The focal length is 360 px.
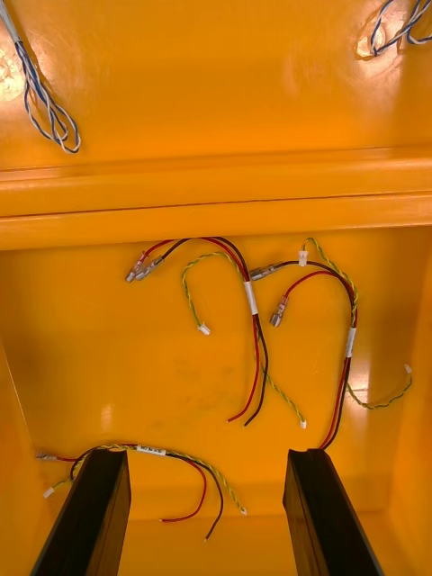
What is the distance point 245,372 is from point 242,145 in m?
0.157

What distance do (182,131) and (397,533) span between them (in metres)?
0.359

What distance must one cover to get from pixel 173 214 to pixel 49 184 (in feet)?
0.184

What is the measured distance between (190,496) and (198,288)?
7.65 inches

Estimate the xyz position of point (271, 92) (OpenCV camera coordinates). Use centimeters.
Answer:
(3.6, -11.1, 19.9)

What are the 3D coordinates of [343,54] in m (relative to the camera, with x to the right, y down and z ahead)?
(0.074, -0.128, 0.193)

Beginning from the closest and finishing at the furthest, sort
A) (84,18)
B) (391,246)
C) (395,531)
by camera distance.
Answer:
(84,18) < (391,246) < (395,531)

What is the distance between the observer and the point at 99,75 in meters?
0.195

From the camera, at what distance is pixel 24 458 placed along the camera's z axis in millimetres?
280

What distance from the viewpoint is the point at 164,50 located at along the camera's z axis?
191 millimetres

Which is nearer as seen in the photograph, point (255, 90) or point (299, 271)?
point (255, 90)

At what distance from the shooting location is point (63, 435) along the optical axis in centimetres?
28.2

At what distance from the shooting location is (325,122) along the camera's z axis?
206 millimetres

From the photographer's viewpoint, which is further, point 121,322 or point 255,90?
point 121,322

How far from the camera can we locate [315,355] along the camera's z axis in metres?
0.259

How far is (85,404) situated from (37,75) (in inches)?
8.71

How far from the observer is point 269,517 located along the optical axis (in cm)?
31.6

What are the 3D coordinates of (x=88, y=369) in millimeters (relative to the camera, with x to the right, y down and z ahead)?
(-88, 60, 262)

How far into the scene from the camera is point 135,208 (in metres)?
0.159

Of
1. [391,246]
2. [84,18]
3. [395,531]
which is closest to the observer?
[84,18]

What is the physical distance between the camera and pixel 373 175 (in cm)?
15.6

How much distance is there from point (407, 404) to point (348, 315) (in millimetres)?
95

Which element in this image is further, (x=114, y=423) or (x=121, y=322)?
(x=114, y=423)
